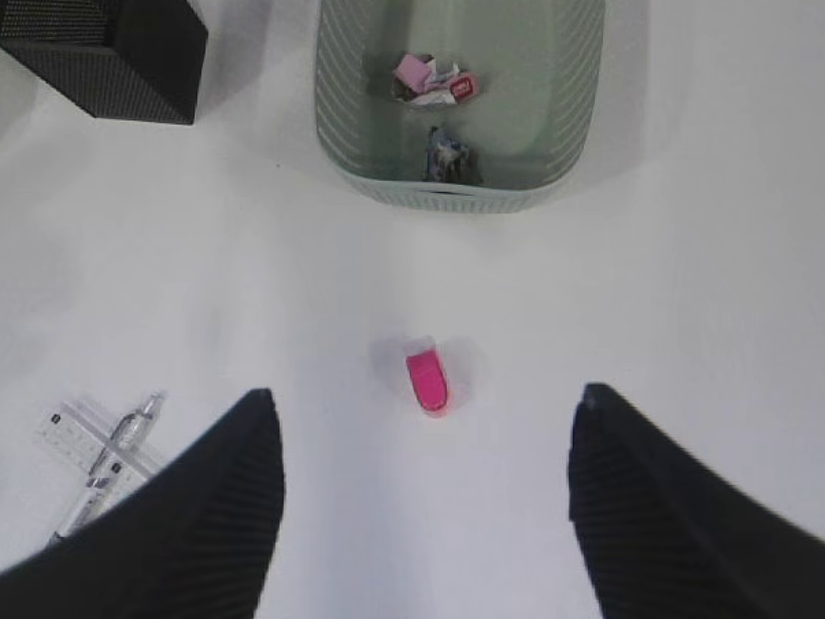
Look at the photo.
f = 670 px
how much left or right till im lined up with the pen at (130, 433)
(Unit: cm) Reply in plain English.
Probably 17.5 centimetres left.
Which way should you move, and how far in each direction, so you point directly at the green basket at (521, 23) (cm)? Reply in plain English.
The offset is 7.7 centimetres right and 3.1 centimetres up.
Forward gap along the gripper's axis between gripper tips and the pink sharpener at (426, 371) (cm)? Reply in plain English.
Still 23.1 centimetres.
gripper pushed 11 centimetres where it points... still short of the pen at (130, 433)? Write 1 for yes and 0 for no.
1
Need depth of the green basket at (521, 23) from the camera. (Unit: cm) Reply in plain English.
Roughly 46.5 centimetres from the viewpoint.
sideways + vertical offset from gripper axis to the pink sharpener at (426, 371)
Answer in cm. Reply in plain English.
To line the gripper up with the pink sharpener at (426, 371) in its own frame, it should move 0.7 centimetres right and 14.6 centimetres down.
